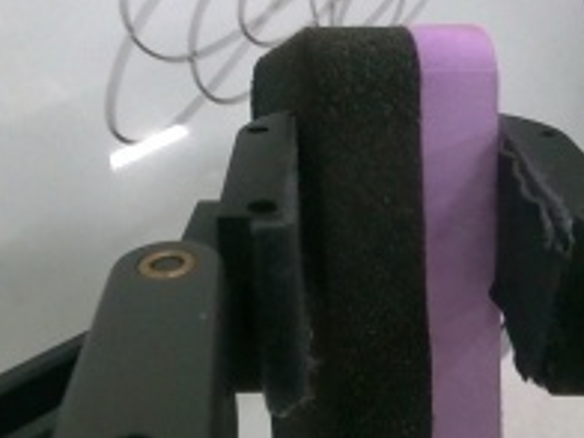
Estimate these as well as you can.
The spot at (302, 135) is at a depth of 10.6cm.
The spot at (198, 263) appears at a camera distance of 7.9cm.
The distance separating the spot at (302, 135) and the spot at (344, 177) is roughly 1.0cm.
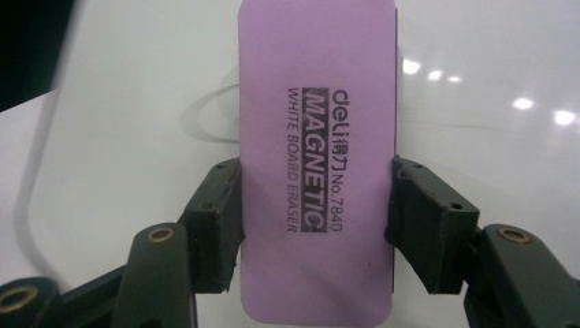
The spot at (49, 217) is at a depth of 20.7cm.
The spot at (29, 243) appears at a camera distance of 24.6cm.
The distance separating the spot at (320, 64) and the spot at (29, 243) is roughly 29.1cm.
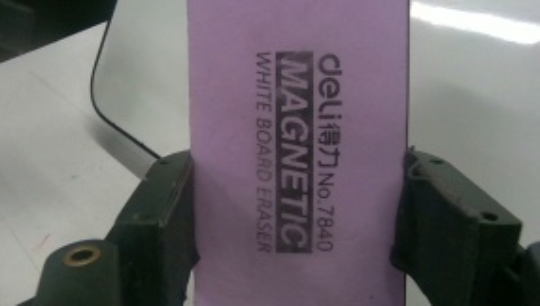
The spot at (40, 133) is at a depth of 33.1cm.
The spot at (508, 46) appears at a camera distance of 14.5cm.
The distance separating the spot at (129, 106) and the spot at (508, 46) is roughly 21.8cm.
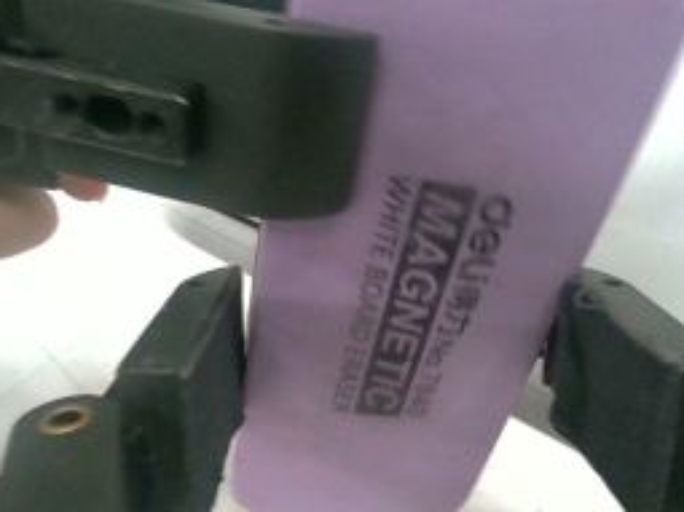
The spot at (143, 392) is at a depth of 6.5cm.
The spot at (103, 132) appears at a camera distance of 6.0cm.
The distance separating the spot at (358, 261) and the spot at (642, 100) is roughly 4.0cm.
